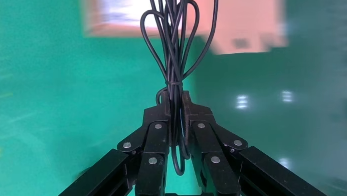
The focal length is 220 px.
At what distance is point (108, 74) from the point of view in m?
0.374

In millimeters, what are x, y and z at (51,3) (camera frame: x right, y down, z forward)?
(-185, -145, 318)

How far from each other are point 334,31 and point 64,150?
71.5cm

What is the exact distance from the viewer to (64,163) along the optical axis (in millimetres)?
329

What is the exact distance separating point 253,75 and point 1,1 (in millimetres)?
524

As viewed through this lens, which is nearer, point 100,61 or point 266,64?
point 100,61

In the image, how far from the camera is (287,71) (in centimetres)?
60.0

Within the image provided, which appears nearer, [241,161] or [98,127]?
[241,161]

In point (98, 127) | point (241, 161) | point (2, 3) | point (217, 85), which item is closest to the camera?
point (241, 161)

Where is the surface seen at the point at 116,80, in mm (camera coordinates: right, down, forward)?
(-102, -32, 382)

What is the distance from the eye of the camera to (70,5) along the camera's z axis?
33.3cm

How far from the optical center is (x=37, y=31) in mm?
309

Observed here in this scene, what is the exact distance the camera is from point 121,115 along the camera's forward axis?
1.273ft

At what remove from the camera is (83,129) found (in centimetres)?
35.0

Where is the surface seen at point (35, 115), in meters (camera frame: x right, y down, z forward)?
(-0.202, 0.026, 0.307)

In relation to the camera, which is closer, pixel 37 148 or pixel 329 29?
pixel 37 148

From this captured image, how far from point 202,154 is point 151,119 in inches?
1.59

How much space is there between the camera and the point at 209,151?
0.096m

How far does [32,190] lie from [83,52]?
0.221 meters

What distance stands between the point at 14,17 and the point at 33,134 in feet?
0.549

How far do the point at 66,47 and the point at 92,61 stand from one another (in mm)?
46

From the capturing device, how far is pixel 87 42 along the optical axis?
0.353 meters

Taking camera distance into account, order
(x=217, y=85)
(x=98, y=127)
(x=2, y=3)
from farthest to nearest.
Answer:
(x=217, y=85) → (x=98, y=127) → (x=2, y=3)
